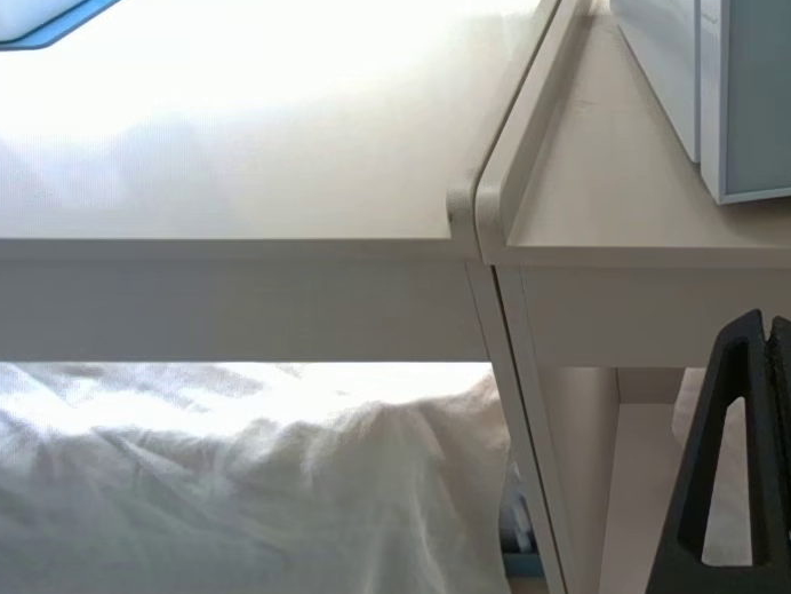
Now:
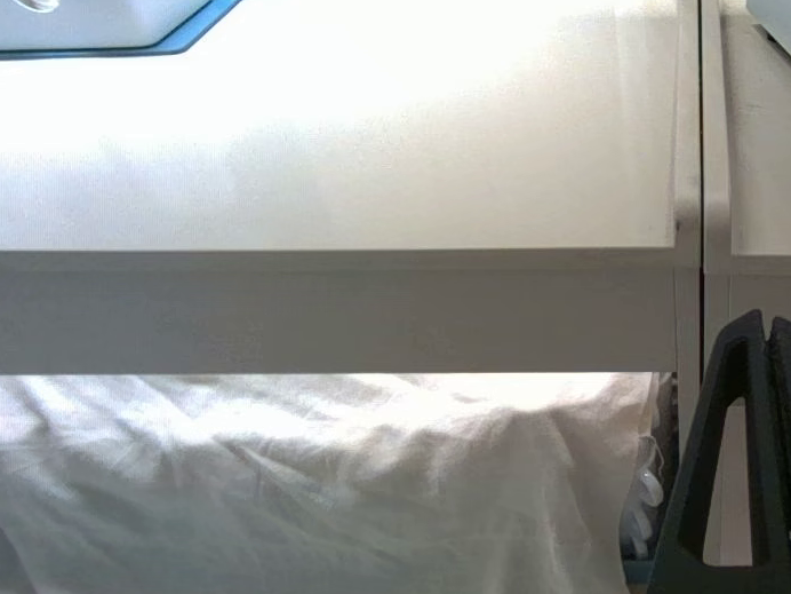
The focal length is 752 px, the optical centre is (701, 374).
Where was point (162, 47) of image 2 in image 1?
[25, 42]
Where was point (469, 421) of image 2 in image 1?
[340, 414]
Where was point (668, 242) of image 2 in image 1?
[445, 233]
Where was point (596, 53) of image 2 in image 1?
[451, 52]
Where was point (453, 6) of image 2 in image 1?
[330, 6]
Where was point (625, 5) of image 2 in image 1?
[510, 6]
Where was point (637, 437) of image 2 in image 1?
[506, 431]
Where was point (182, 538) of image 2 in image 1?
[65, 529]
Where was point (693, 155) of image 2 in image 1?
[485, 148]
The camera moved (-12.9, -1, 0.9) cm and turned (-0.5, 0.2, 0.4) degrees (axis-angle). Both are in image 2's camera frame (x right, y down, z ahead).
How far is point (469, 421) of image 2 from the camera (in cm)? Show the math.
Same point in image 1: (340, 414)
Lens distortion: small
Without the rotation = (340, 414) rotated by (0.5, -0.2, -0.4) degrees = (337, 410)
Disparity in x = 337 - 469 = -132 px
Pixels from centre = 337 - 701 = -364 px
Depth = (focal length · move right - pixels from centre · move ahead) / disparity = (752 · (-12.9) - (-364) · 0.9) / (-132) = (-9700.8 - (-327.6)) / (-132) = -9373.2 / (-132) = 71.0 cm
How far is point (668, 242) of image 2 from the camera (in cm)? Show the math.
Same point in image 1: (445, 233)
Lens distortion: small
Without the rotation = (445, 233) rotated by (0.5, -0.2, -0.4) degrees = (441, 228)
Disparity in x = 441 - 668 = -227 px
Pixels from centre = 441 - 701 = -260 px
Depth = (focal length · move right - pixels from centre · move ahead) / disparity = (752 · (-12.9) - (-260) · 0.9) / (-227) = (-9700.8 - (-234)) / (-227) = -9466.8 / (-227) = 41.7 cm
